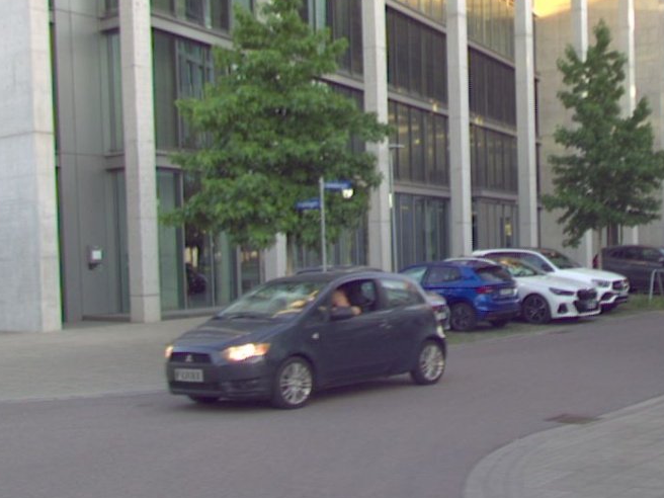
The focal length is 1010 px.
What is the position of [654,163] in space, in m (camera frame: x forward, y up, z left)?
(26.66, 2.24, -8.73)

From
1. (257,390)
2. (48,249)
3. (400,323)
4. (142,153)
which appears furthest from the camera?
(142,153)

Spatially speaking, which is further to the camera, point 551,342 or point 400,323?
point 551,342

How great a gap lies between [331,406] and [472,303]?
393 inches

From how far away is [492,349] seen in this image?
58.7 ft

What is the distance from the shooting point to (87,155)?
26.4m

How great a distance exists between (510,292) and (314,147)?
6385 mm

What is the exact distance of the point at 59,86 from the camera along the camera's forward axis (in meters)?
26.0

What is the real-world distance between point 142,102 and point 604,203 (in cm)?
1280

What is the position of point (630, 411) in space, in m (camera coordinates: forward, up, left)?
(10.71, -1.72, -3.26)

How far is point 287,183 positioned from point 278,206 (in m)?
0.88

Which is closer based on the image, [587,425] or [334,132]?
[587,425]

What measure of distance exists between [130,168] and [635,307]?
525 inches

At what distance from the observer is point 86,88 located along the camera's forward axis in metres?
26.5

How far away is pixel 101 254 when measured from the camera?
26.7 meters

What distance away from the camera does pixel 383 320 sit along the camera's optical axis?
40.7ft

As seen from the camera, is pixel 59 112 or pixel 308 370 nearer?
pixel 308 370

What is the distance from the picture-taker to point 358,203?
1799 cm

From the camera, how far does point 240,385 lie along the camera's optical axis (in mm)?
11076

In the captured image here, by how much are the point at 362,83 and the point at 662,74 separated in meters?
22.8

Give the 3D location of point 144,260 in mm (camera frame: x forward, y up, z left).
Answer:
(24627, -280, 4404)

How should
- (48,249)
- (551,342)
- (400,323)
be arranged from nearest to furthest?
(400,323), (551,342), (48,249)

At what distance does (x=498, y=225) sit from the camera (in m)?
56.9
